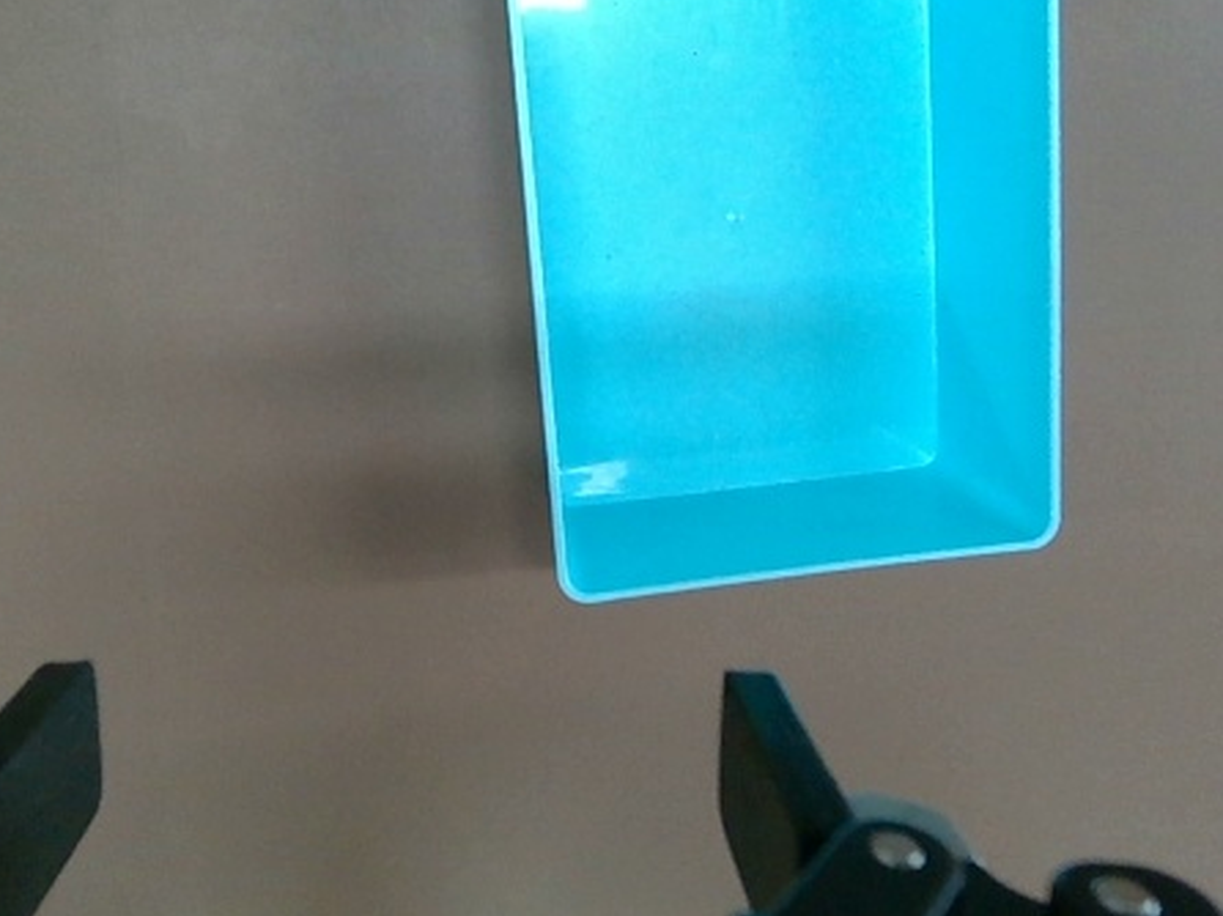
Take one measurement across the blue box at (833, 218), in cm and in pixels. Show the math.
Real size ~ 25.3 cm
Endpoints: (531, 242), (1056, 201)
Size in the image = sqrt((1056 - 531)**2 + (242 - 201)**2) = 527 px
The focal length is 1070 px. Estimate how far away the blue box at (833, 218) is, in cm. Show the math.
Depth = focal length * real size / size in the image = 1070 * 25.3 / 527 = 51.4 cm
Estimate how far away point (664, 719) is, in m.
0.609
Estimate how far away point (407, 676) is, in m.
0.596
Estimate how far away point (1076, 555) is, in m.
0.612
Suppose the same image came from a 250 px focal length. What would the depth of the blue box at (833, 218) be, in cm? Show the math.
Depth = focal length * real size / size in the image = 250 * 25.3 / 527 = 12.0 cm
